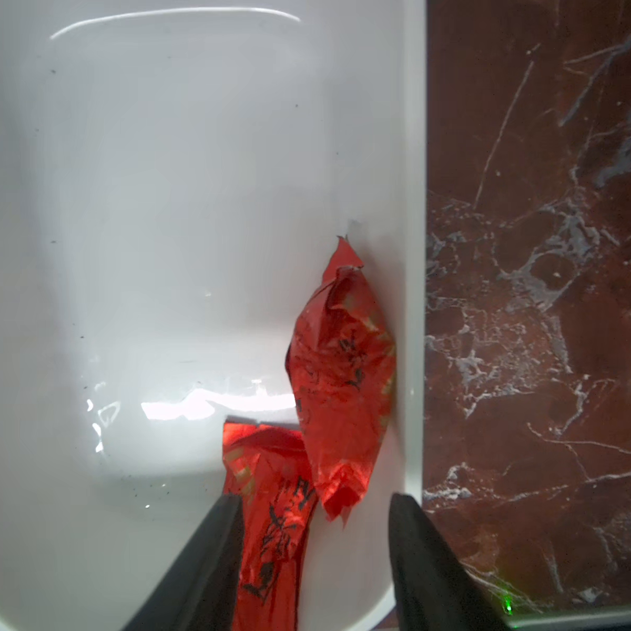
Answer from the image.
tcp to the red tea bag @ [342, 351] along the approach axis, how far
(in centimetres) Number only. 4.1
How far laterally do the gripper fingers have to travel to be aligned with the red tea bag @ [342, 351], in centimetres? Number only. Positive means right. 0.9
What's the vertical misalignment between the gripper heading and the red tea bag @ [342, 351], seen in the wrist cam, in centimetres? Number only. Use signs: + is down. -2.1
